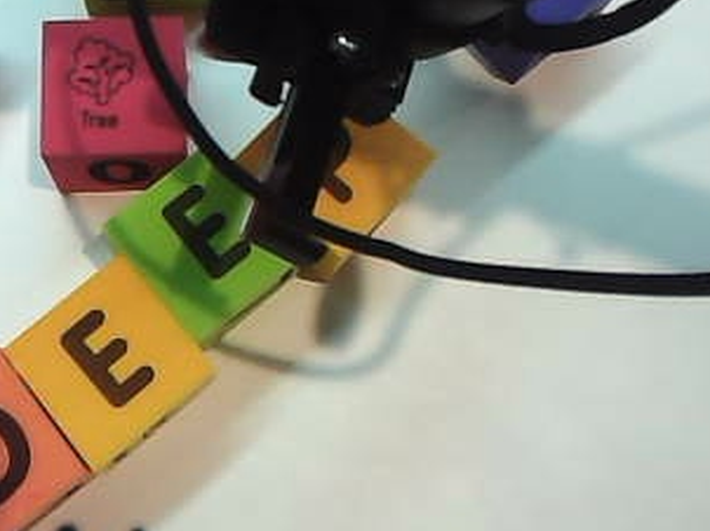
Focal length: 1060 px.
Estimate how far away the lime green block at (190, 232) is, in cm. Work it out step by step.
Real size ≈ 5.2 cm
Opposite edges: (151, 187), (253, 304)
Apparent size = √((253 - 151)² + (304 - 187)²) = 155 px
Distance = focal length × real size / apparent size = 1060 × 5.2 / 155 = 35.6 cm
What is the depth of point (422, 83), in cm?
42.5
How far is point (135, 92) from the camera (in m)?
0.370
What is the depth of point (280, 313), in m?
0.398
